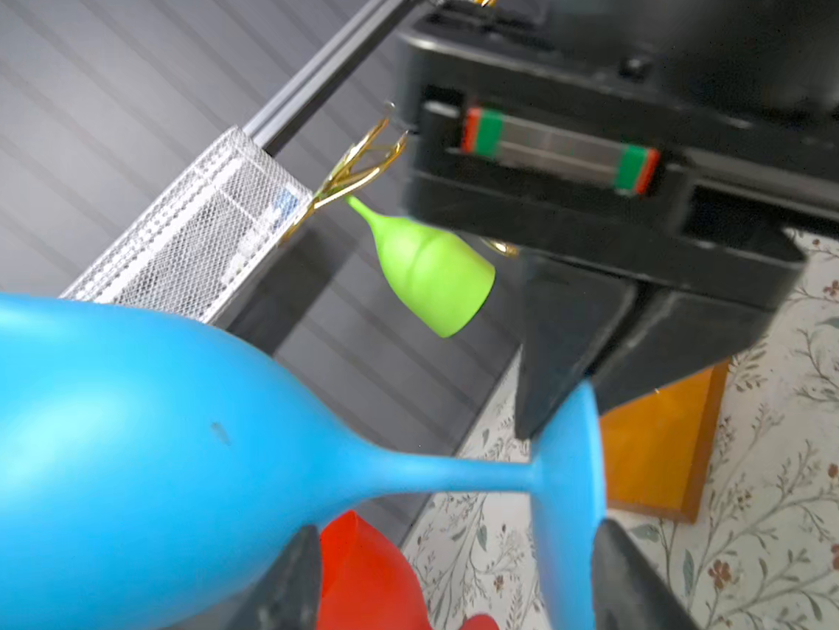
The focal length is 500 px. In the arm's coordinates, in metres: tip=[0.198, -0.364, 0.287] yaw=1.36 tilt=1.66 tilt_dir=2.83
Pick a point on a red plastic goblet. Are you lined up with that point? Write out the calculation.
Red plastic goblet: pixel (374, 622)
Where the gripper would land if lowered vertically: below the picture
Gap right in the picture: about -0.236 m
Gap up in the picture: about 0.199 m
Picture right, in the arm's axes = (cos(yaw), sin(yaw)) = (cos(1.36), sin(1.36)) = (0.209, 0.978)
Picture up, in the arm's axes = (-sin(yaw), cos(yaw)) = (-0.978, 0.209)
Move = gap right * picture right + gap up * picture up = -0.236 * (0.209, 0.978) + 0.199 * (-0.978, 0.209) = (-0.244, -0.189) m
Goal = tip + move = (0.198, -0.364) + (-0.244, -0.189) = (-0.046, -0.553) m
Distance to move = sqrt((-0.244)^2 + (-0.189)^2) = 0.309 m
Lined up (within 0.02 m)? 0.309 >= 0.02, so no
